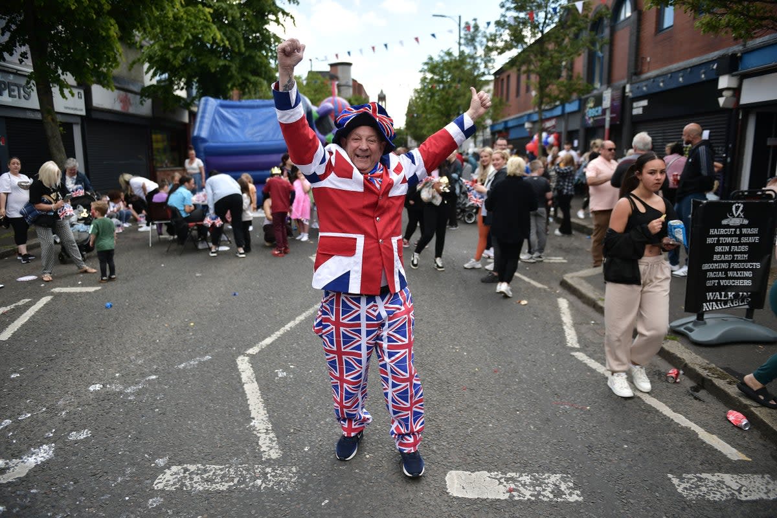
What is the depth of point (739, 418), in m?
3.86
